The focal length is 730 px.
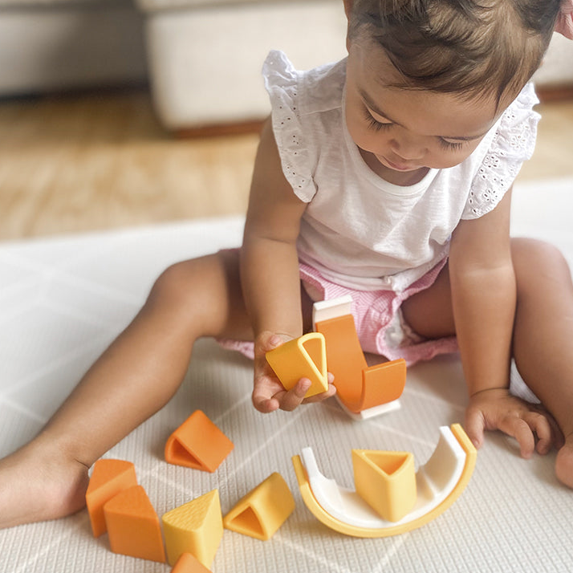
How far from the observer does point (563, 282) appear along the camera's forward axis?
2.12 feet

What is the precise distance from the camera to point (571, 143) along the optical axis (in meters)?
1.48

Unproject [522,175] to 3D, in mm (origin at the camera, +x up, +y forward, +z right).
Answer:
(202, 1303, 430)

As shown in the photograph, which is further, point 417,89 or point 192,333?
point 192,333

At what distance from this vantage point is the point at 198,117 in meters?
1.67

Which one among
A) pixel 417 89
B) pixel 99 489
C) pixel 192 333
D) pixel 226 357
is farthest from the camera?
pixel 226 357

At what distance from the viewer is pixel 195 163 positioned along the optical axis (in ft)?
5.02

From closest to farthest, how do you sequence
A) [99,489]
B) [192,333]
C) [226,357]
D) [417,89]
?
[417,89], [99,489], [192,333], [226,357]

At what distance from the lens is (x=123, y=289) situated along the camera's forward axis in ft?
3.02

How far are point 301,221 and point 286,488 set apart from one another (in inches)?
10.0

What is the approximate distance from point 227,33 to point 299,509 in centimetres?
128

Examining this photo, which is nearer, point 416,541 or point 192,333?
point 416,541

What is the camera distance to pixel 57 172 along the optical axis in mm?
1569

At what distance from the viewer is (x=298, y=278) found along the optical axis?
2.10 feet

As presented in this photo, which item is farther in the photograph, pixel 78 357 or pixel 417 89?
pixel 78 357

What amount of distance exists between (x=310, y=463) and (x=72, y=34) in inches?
77.4

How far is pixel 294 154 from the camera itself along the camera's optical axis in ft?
1.95

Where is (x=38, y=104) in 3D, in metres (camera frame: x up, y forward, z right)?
(0.57, 2.28, -0.77)

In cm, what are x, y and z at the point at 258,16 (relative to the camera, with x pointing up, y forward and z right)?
(59, 159, -6)

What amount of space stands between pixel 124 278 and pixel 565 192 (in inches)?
28.2

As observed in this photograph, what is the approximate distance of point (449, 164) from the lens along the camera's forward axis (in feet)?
1.68

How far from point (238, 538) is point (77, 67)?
78.2 inches

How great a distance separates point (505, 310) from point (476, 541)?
0.21m
